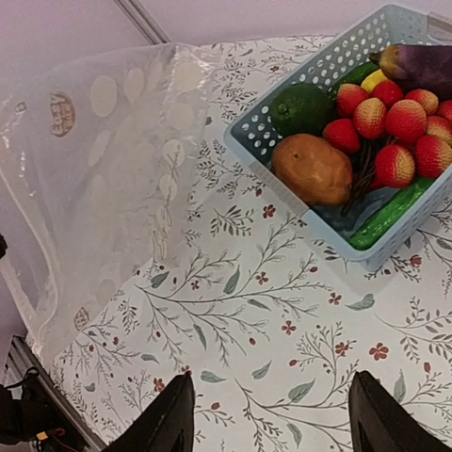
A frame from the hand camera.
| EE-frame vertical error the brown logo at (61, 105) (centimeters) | up: 8 |
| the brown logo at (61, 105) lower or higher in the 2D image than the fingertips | higher |
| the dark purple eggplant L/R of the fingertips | right |
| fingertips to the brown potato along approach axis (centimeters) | 21 |
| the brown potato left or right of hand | right |
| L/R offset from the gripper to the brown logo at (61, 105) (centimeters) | left: 13 |
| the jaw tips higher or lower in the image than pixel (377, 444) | higher |
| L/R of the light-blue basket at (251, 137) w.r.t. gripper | left |
